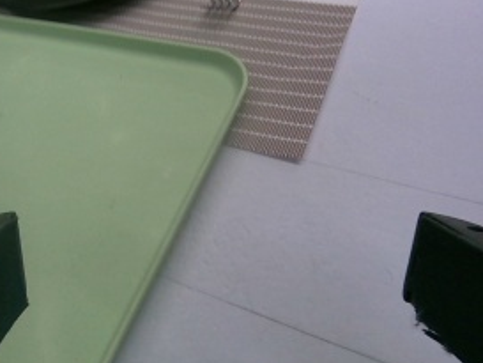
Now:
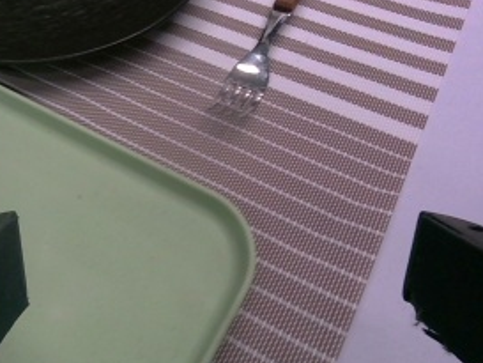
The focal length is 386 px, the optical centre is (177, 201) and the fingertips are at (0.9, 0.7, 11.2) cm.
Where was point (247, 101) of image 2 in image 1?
[230, 5]
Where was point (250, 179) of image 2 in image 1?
[237, 47]
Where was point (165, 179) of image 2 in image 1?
[180, 51]
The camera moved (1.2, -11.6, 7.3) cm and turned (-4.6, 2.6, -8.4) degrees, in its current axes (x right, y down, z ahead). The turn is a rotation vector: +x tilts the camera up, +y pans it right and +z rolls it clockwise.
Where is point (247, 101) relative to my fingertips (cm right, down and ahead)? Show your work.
Match in image 1: (230, 5)
Lens distortion: small
Corrected for the turn = (230, 5) rotated by (4.6, -2.6, 8.4) degrees = (246, -25)
Shift in y = -25 - 101 = -126 px
Pixels from centre = -25 - 201 = -226 px
Depth = (focal length * move down - pixels from centre * move ahead) / shift = (386 * (-11.6) - (-226) * 7.3) / (-126) = (-4477.6 - (-1649.8)) / (-126) = -2827.8 / (-126) = 22.4 cm
Right of the camera = (x - centre x) * depth / focal length = (247 - 177) * 22.4 / 386 = 4.1 cm
Down from the camera = (y - centre y) * depth / focal length = (101 - 201) * 22.4 / 386 = -5.8 cm
Offset = (right, down, depth) - fingertips = (4.1, -5.8, 22.4) - (0.9, 0.7, 11.2) = (3.2, -6.5, 11.2) cm
Would closing now pinch that exact spot? no
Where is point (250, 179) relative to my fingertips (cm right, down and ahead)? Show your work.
Match in image 1: (237, 47)
Lens distortion: small
Corrected for the turn = (237, 47) rotated by (4.6, -2.6, 8.4) degrees = (246, 21)
Shift in y = 21 - 179 = -158 px
Pixels from centre = 21 - 201 = -180 px
Depth = (focal length * move down - pixels from centre * move ahead) / shift = (386 * (-11.6) - (-180) * 7.3) / (-158) = (-4477.6 - (-1314)) / (-158) = -3163.6 / (-158) = 20.0 cm
Right of the camera = (x - centre x) * depth / focal length = (250 - 177) * 20.0 / 386 = 3.8 cm
Down from the camera = (y - centre y) * depth / focal length = (179 - 201) * 20.0 / 386 = -1.1 cm
Offset = (right, down, depth) - fingertips = (3.8, -1.1, 20.0) - (0.9, 0.7, 11.2) = (2.9, -1.8, 8.8) cm
Would closing now pinch that exact spot? no
